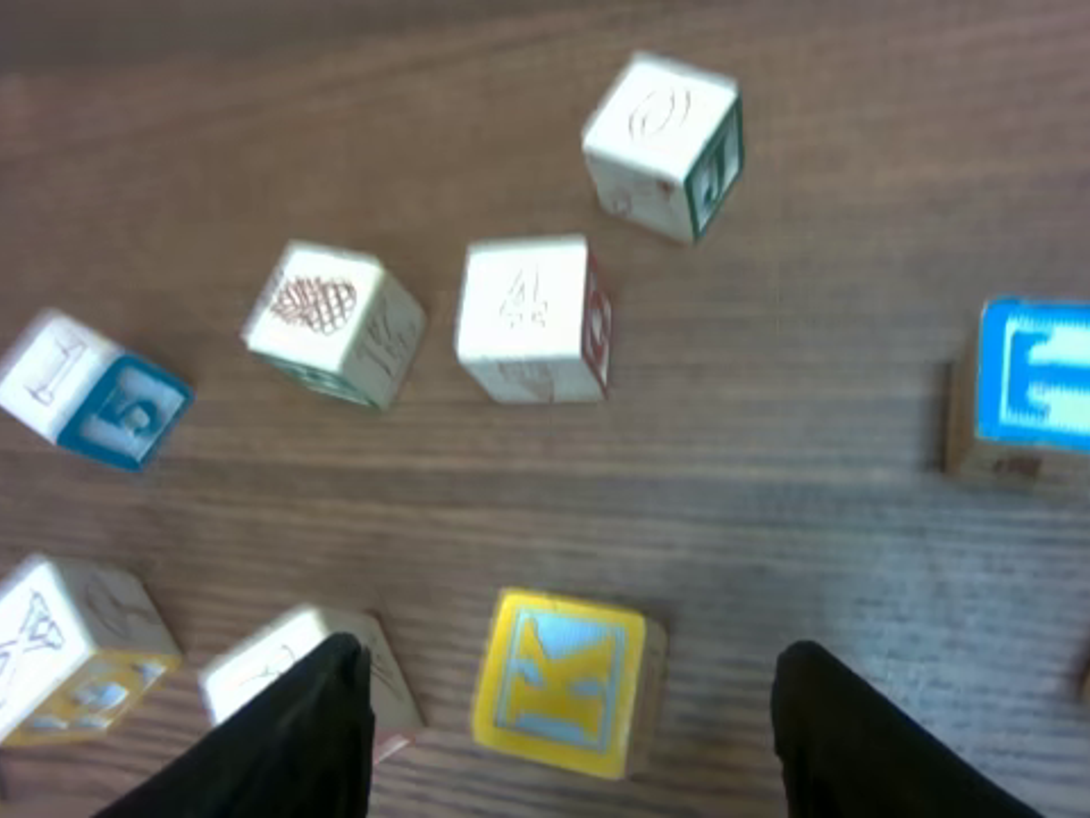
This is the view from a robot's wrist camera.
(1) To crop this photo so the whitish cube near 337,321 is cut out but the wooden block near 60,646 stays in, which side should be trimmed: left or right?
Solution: Right
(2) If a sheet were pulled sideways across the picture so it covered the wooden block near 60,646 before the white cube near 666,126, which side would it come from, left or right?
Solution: Left
